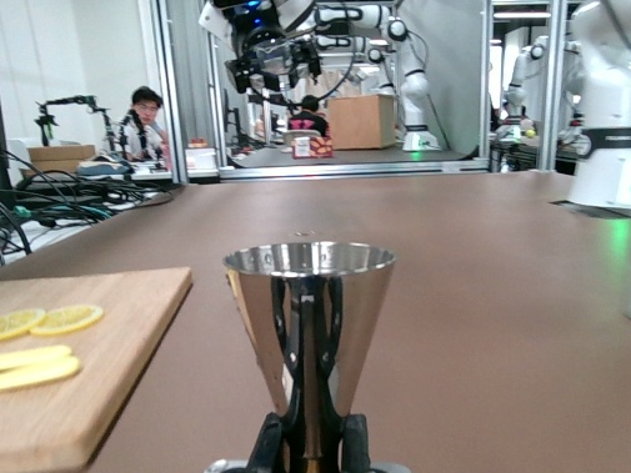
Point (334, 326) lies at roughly 5 inches from the camera.
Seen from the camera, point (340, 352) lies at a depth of 5 inches.
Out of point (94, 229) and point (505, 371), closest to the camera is point (505, 371).
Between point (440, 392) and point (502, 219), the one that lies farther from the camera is point (502, 219).
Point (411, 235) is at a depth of 30 inches.
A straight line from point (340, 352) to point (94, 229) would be 37 inches long.
